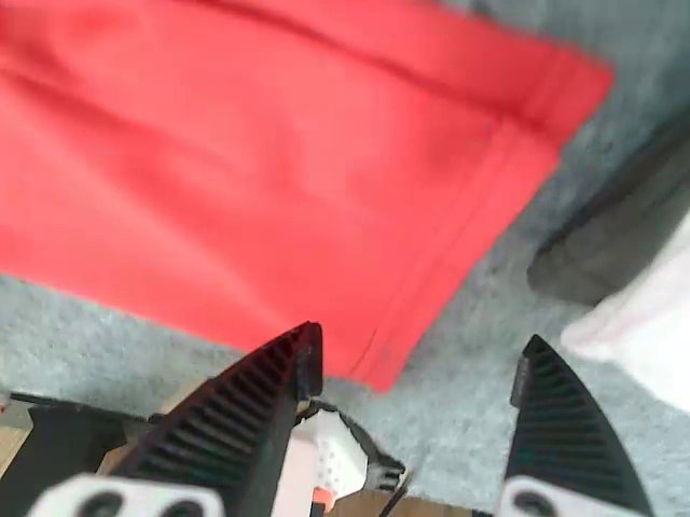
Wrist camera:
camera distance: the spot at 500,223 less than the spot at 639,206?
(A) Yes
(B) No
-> B
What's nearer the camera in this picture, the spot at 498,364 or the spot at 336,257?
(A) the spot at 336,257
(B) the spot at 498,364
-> A
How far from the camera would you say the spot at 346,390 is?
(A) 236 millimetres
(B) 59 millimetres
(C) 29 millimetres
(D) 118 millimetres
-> A
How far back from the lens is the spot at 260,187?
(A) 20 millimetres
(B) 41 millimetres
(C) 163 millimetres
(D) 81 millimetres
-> C
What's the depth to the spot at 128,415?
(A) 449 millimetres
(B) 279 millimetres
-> B
